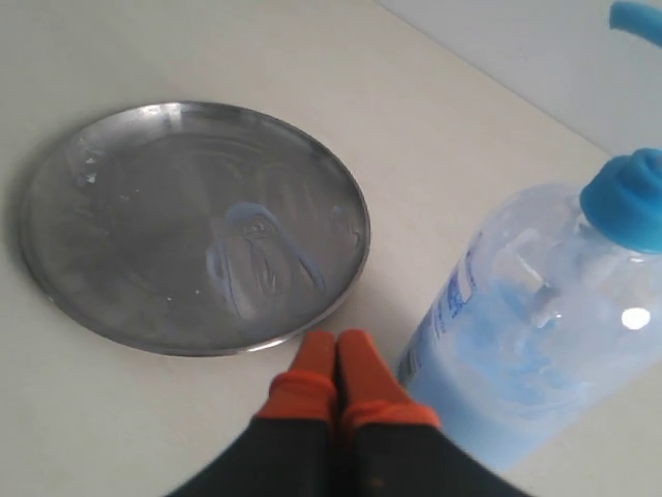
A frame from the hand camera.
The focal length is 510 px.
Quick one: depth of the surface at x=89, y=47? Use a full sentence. From the viewpoint of this photo, the surface at x=89, y=47 is 50.9 centimeters away.
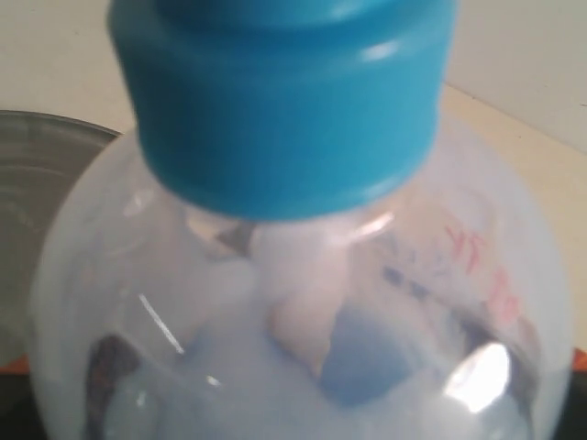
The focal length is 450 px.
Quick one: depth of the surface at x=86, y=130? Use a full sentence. From the viewpoint of this photo, the surface at x=86, y=130 is 28.2 centimeters away.
